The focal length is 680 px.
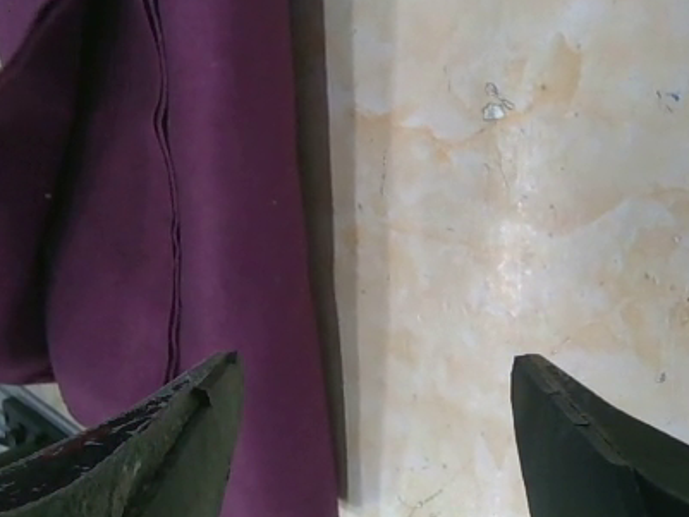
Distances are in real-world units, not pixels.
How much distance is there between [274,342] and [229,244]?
44 millimetres

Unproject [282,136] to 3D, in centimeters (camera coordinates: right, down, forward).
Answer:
(-2.2, -4.5, 25.2)

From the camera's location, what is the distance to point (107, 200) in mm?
302

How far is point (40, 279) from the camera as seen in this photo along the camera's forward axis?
35.1cm

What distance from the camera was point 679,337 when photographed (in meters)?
0.193

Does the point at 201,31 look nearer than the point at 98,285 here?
Yes

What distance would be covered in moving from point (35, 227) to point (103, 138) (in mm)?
68

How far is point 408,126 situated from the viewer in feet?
0.813

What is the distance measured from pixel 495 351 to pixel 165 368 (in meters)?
0.145

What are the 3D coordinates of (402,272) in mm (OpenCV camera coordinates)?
(23, 5, 266)

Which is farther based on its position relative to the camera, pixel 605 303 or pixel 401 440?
pixel 401 440

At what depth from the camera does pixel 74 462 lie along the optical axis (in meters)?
0.086

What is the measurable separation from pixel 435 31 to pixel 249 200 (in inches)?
3.51

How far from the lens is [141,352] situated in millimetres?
309

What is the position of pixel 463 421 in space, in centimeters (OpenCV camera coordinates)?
(4.6, 6.4, 26.0)

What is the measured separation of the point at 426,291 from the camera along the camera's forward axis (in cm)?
25.8

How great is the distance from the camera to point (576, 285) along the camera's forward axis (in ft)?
0.699

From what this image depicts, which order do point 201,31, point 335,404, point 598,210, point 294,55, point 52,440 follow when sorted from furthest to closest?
point 52,440 → point 335,404 → point 294,55 → point 201,31 → point 598,210

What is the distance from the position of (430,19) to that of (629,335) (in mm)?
125

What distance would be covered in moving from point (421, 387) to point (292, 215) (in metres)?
0.086

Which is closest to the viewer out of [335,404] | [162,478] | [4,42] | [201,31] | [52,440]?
[162,478]

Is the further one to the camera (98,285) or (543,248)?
(98,285)

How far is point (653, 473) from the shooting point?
0.076 m
